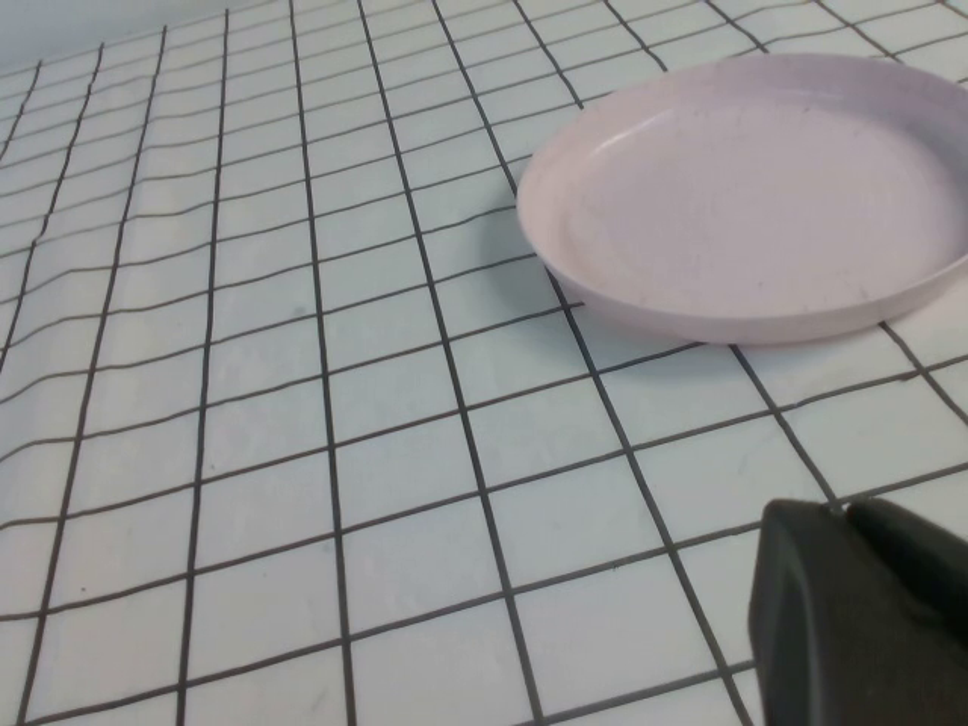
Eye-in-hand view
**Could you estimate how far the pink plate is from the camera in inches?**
Close to 14.1 inches.

